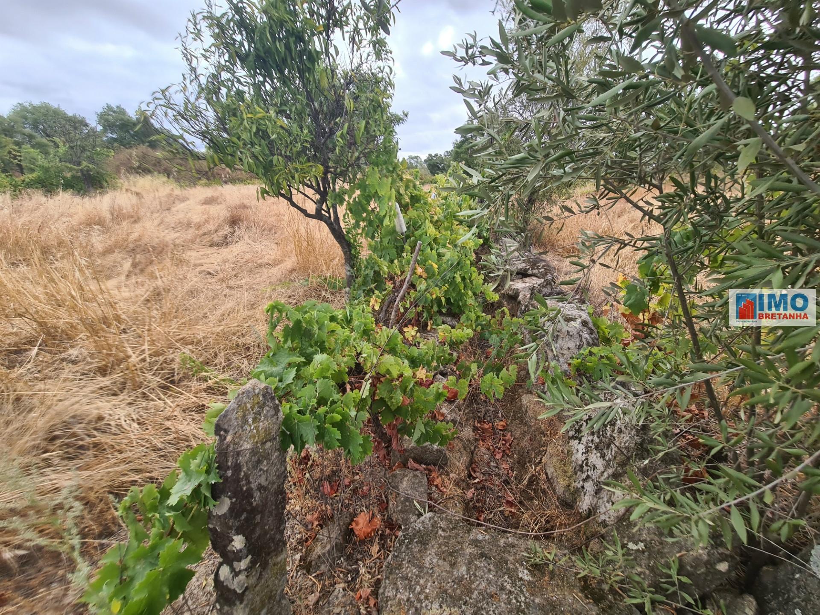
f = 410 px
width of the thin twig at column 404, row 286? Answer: About 0.03 metres across.
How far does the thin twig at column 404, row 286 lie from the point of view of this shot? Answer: Around 1.89 metres.
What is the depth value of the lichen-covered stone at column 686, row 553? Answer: Roughly 1.37 metres from the viewpoint.
